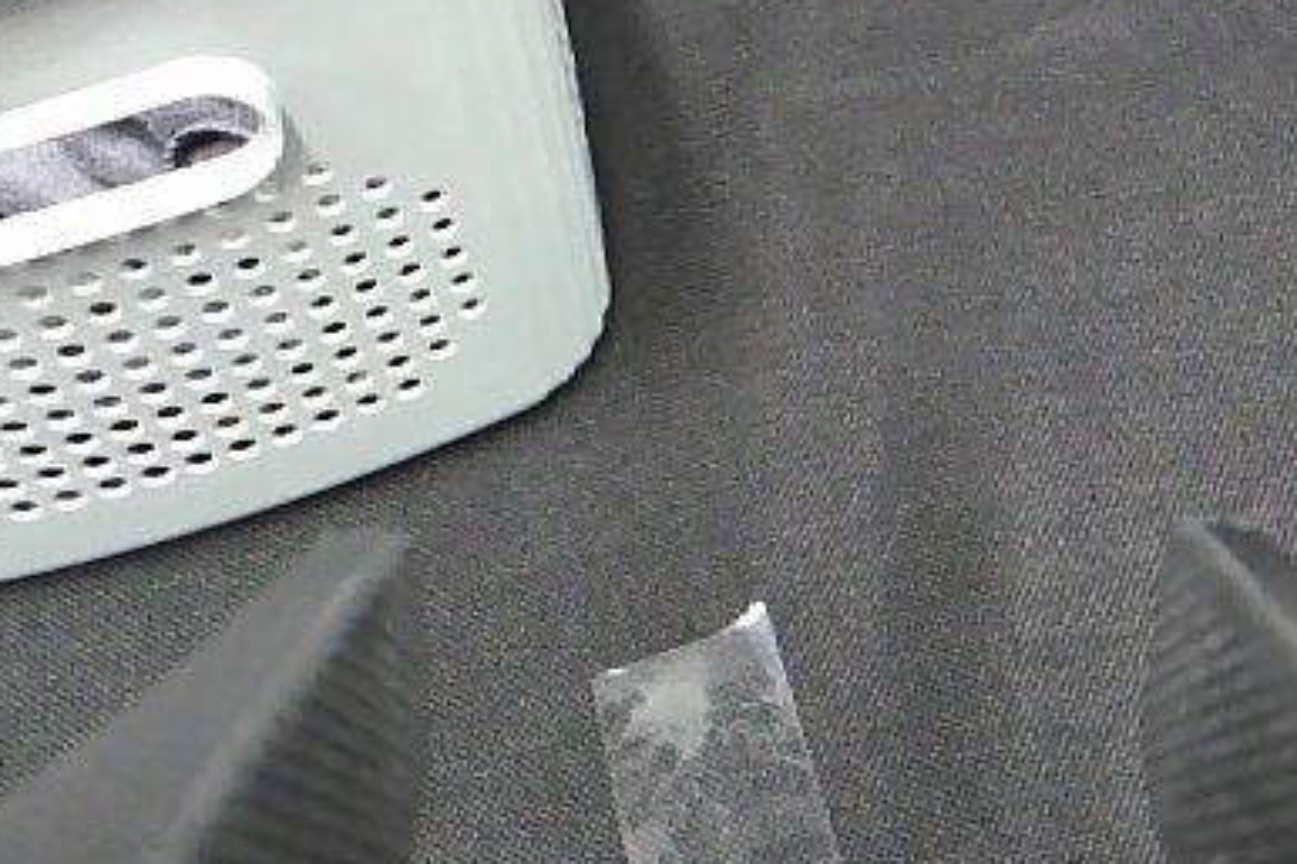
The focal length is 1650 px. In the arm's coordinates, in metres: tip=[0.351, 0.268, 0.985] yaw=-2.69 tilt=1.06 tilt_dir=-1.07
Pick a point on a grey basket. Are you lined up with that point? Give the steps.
Grey basket: pixel (384, 146)
Going straight down, the gripper lands: below the image
Gap right in the image ≈ -0.090 m
Gap up in the image ≈ 0.178 m
Image right, in the arm's axes = (cos(yaw), sin(yaw)) = (cos(-2.69), sin(-2.69)) = (-0.900, -0.436)
Image up, in the arm's axes = (-sin(yaw), cos(yaw)) = (0.436, -0.900)
Move = gap right · image right + gap up · image up = -0.090 · (-0.900, -0.436) + 0.178 · (0.436, -0.900) = (0.159, -0.121) m
Goal = tip + move = (0.351, 0.268) + (0.159, -0.121) = (0.510, 0.147) m
Distance to move = √(0.159² + (-0.121)²) = 0.200 m
Lined up (within 0.02 m)? 0.200 ≥ 0.02, so no
